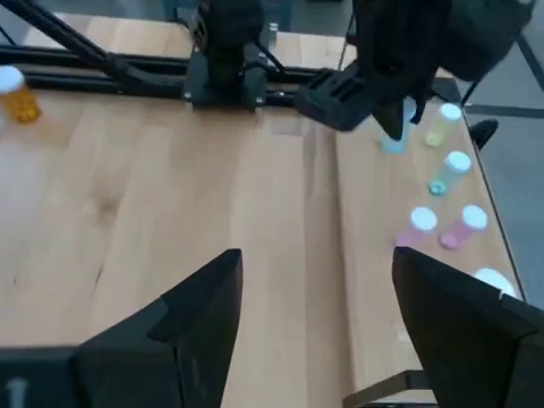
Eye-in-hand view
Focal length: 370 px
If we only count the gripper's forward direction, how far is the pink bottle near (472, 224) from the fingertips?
About 24.6 centimeters.
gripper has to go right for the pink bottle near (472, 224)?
Yes.
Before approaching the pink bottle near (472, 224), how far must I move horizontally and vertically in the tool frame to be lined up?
Right: 17.7 centimeters, down: 9.8 centimeters.
